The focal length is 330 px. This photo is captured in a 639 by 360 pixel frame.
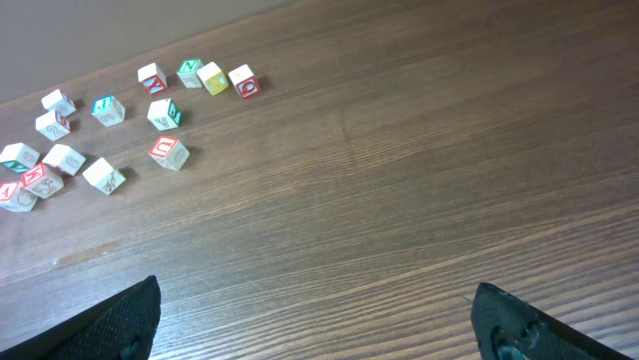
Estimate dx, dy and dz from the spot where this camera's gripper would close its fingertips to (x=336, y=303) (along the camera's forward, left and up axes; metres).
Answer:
(0.200, -0.019, -0.078)

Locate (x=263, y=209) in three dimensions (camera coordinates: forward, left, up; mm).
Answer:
(362, 59, -34)

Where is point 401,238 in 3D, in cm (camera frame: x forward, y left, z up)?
(31.4, -8.3, -5.7)

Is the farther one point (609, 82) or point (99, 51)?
point (99, 51)

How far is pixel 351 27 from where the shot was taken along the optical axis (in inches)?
19.67

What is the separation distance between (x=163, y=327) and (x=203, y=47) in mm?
445

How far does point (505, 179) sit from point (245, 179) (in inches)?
11.14

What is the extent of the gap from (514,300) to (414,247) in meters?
0.23

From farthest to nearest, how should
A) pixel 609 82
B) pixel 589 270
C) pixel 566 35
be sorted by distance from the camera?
1. pixel 566 35
2. pixel 609 82
3. pixel 589 270

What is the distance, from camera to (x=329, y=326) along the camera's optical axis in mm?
286

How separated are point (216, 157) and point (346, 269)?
222 mm

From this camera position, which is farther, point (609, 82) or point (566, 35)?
point (566, 35)

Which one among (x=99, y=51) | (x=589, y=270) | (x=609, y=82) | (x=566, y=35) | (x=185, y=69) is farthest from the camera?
(x=99, y=51)

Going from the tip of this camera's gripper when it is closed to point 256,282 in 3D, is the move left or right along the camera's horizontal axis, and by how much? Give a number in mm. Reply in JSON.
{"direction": "left", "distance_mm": 59}

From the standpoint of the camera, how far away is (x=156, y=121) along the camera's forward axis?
44.7 centimetres

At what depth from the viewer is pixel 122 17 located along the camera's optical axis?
53.2cm

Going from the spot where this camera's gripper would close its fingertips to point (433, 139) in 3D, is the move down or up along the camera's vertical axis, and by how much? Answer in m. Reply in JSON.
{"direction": "up", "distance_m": 0.080}

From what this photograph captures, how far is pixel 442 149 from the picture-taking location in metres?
0.35

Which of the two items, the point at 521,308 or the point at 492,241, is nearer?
the point at 521,308

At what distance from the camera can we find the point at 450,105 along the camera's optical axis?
0.38 m

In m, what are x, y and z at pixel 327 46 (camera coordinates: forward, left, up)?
(0.486, -0.017, 0.200)

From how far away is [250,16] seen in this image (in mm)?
576

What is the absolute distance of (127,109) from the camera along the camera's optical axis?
0.51 m

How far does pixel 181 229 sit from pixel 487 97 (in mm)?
389

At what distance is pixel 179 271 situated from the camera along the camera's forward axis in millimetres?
343

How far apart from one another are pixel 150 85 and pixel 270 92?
0.657 feet

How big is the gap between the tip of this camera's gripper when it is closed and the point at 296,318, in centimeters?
22.1
